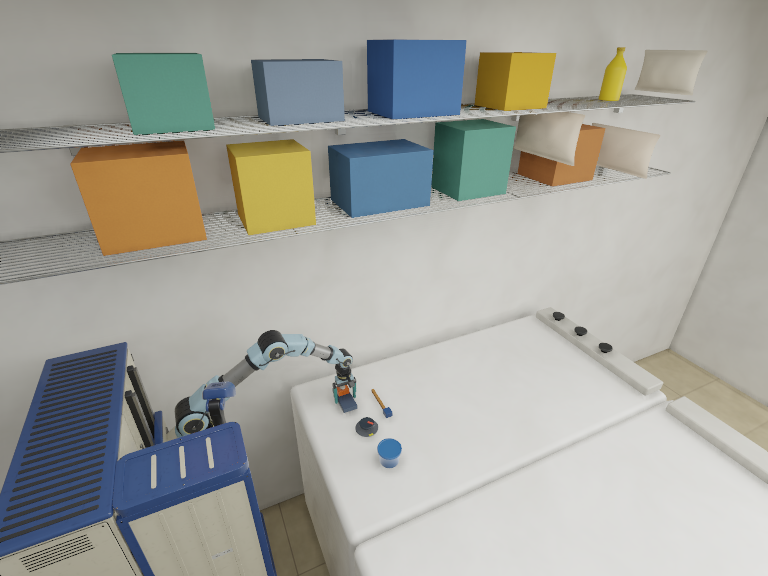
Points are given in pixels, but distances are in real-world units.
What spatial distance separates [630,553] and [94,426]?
1776 mm

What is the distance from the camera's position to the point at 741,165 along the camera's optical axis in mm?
3083

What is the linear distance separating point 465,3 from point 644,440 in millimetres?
1990

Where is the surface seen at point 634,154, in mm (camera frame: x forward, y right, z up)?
(1993, 1178, 628)

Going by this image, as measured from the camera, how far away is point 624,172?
2.097 metres

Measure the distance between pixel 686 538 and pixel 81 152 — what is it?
2361mm

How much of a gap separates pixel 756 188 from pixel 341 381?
3.334 meters

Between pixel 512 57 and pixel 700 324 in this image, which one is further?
pixel 700 324

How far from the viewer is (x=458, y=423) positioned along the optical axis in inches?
76.04

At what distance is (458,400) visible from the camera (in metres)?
2.056

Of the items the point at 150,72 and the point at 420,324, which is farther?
the point at 420,324

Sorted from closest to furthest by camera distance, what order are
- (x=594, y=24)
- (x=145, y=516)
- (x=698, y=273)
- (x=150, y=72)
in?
(x=145, y=516), (x=150, y=72), (x=594, y=24), (x=698, y=273)

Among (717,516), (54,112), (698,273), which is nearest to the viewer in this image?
(54,112)

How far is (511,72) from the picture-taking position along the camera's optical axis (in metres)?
1.607

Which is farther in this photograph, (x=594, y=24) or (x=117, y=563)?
(x=594, y=24)

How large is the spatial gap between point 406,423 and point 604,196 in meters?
1.841

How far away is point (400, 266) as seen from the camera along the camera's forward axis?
2170mm

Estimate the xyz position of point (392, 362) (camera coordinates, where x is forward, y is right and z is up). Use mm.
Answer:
(2299, 46, -404)

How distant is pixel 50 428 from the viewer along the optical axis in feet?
4.090

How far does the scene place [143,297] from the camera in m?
1.690

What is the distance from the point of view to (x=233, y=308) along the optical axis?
6.164 feet

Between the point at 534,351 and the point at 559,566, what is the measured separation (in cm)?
116.5

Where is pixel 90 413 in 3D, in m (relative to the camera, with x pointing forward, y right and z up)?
(1.301, -0.901, -0.385)
